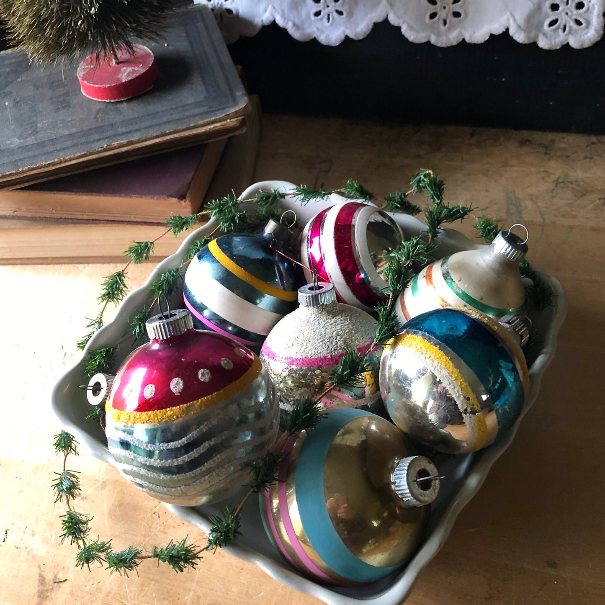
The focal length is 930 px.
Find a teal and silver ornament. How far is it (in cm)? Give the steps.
Location: (455, 378)
Edge pixels: (385, 405), (522, 354)
Span in pixels = √((522 - 385)² + (405 - 354)²) = 146 px
True span ≈ 5.6 cm
Depth = focal length × true span / span in pixels = 930 × 5.6 / 146 = 35.7 cm
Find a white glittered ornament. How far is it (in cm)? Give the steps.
Location: (321, 350)
Edge pixels: (298, 289), (345, 406)
Span in pixels = √((345 - 298)² + (406 - 289)²) = 126 px
True span ≈ 5.2 cm
Depth = focal length × true span / span in pixels = 930 × 5.2 / 126 = 38.4 cm
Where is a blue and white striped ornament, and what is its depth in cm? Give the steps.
Location: (243, 285)
Edge pixels: (196, 327), (288, 235)
Span in pixels = √((288 - 196)² + (327 - 235)²) = 130 px
True span ≈ 5.9 cm
Depth = focal length × true span / span in pixels = 930 × 5.9 / 130 = 42.2 cm
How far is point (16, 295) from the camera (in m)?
0.536
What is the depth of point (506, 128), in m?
0.596
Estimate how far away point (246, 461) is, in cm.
34.8
